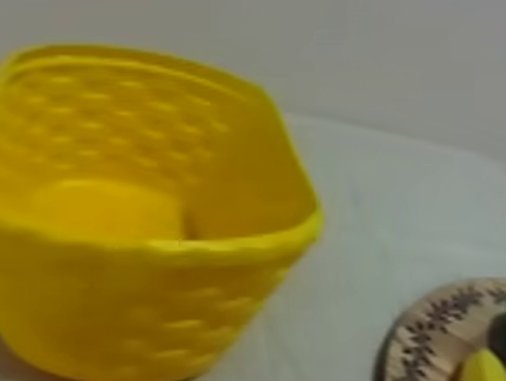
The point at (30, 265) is 9 centimetres above the work surface.
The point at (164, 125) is 6 centimetres above the work surface.
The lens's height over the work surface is 28 centimetres.
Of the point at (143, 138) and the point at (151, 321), the point at (143, 138) is lower.
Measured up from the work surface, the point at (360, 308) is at 0 centimetres.
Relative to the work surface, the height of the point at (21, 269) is 9 centimetres.
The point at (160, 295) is 8 centimetres above the work surface.
